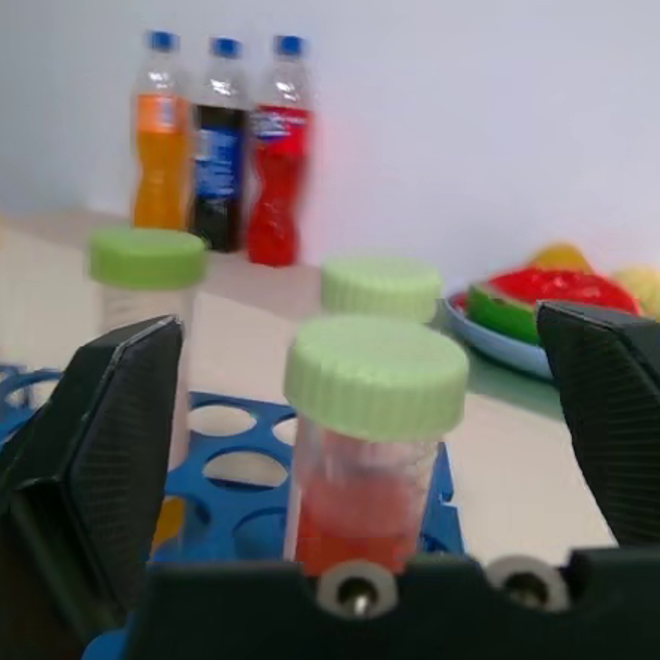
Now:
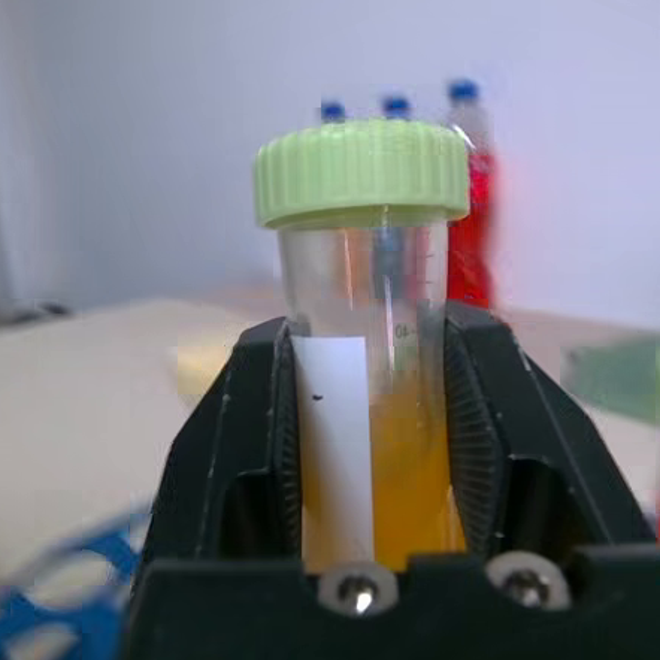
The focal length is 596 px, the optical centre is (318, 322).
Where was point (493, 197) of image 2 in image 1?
[307, 152]
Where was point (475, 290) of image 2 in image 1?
[283, 240]
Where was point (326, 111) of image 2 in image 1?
[155, 38]
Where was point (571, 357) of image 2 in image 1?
hidden
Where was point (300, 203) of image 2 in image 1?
moved
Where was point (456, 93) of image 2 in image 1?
[281, 44]
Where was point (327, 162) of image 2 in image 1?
moved
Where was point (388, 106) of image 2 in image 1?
[217, 47]
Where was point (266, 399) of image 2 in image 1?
on the gripper
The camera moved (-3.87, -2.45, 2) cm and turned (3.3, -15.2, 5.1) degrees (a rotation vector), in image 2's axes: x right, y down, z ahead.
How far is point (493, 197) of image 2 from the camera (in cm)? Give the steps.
Same point in image 1: (307, 152)
Lens distortion: small
With the camera's turn undone = (307, 152) rotated by (-3.3, 15.2, -5.1) degrees = (453, 179)
Parallax in x = 453 - 493 = -40 px
Pixels from centre = 453 - 318 = 135 px
Depth = (focal length · move right - pixels from centre · move ahead) / parallax = (596 · (-3.87) - 135 · 2) / (-40) = (-2306.52 - 270) / (-40) = -2576.52 / (-40) = 64.4 cm
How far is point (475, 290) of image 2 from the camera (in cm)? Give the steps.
Same point in image 1: (283, 240)
Lens distortion: small
With the camera's turn undone = (283, 240) rotated by (-3.3, 15.2, -5.1) degrees = (437, 270)
Parallax in x = 437 - 475 = -38 px
Pixels from centre = 437 - 318 = 119 px
Depth = (focal length · move right - pixels from centre · move ahead) / parallax = (596 · (-3.87) - 119 · 2) / (-38) = (-2306.52 - 238) / (-38) = -2544.52 / (-38) = 67.0 cm
